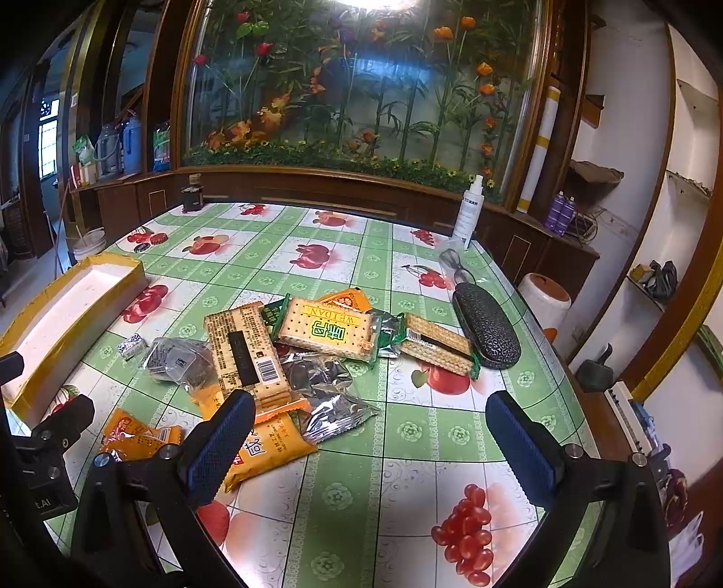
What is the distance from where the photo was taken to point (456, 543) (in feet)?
0.492

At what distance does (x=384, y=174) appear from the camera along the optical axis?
1208mm

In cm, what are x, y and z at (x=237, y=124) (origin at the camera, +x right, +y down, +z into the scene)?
(-65.5, -92.8, 103.7)

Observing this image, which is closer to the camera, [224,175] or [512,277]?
[224,175]

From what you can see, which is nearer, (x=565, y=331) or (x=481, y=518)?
(x=481, y=518)

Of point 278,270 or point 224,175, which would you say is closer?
point 278,270

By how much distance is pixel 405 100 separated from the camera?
3.362 ft

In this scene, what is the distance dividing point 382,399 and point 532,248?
1.330 meters

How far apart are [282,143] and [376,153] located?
0.470 m

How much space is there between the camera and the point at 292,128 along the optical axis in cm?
109.2

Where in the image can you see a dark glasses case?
[486,324]

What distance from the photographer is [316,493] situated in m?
0.175

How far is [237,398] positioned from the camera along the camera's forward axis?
9.2cm

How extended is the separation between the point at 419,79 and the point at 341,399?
4.557 feet

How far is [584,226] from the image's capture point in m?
1.127

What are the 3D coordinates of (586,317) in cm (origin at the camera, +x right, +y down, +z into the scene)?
(126.9, 3.2, 126.4)

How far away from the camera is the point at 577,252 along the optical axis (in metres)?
1.155

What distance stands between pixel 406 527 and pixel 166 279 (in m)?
0.439
